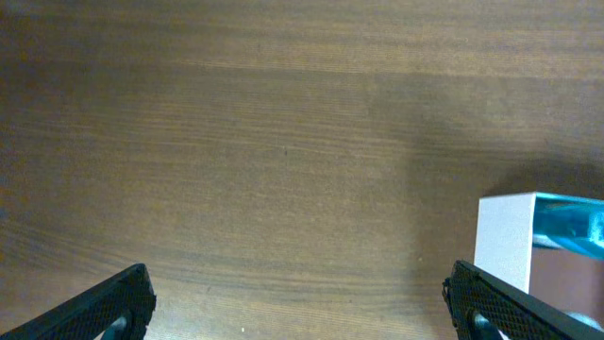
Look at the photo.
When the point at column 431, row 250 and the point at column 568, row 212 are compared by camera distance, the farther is the point at column 431, row 250.
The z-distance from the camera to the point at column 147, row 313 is 93 mm.
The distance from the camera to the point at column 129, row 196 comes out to 379 mm.
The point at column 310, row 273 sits 343 mm from the camera.
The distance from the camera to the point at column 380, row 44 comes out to 376 mm.
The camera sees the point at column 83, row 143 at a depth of 398 mm.
